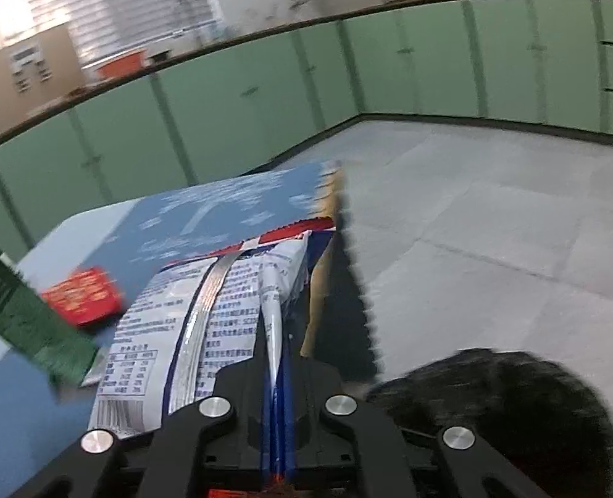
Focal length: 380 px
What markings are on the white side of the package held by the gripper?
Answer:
It is covered in small lines of dark printed text.
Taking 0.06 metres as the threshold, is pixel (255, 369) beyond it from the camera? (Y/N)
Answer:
Y
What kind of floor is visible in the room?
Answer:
The floor is made of large, light grey tiles.
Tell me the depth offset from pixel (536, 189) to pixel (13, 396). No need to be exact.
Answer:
-1.0 metres
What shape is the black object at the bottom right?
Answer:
Rounded
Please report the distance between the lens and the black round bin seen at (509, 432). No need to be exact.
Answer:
0.4 metres
